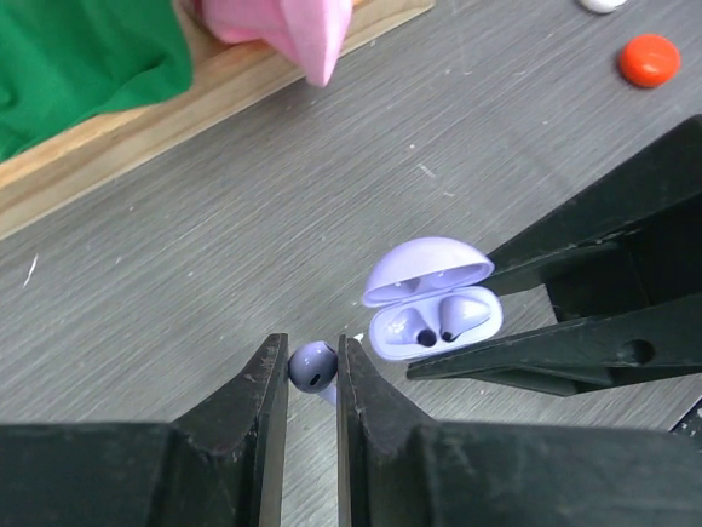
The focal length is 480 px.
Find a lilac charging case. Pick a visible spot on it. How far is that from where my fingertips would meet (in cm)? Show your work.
Where the fingertips would meet: pixel (307, 346), depth ≈ 14.9 cm
Lilac charging case: pixel (424, 271), depth ≈ 16.0 cm
Ahead = object depth - fingertip depth = 16.0 - 14.9 = 1.1 cm
Right of the fingertips ≈ 3.9 cm
Down from the fingertips ≈ -2.4 cm
Total distance = √(ahead² + right² + down²) = √(1.1² + 3.9² + (-2.4)²) = 4.7 cm
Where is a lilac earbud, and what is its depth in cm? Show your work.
Position in the image: (464, 314)
Opposite edges: (441, 324), (480, 300)
Size in the image = √((480 - 441)² + (324 - 300)²) = 46 px
Physical size ≈ 1.6 cm
Depth = focal length × physical size / size in the image = 480 × 1.6 / 46 = 16.7 cm
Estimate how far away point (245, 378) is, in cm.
10.5
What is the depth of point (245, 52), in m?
0.341
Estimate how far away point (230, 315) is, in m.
0.339
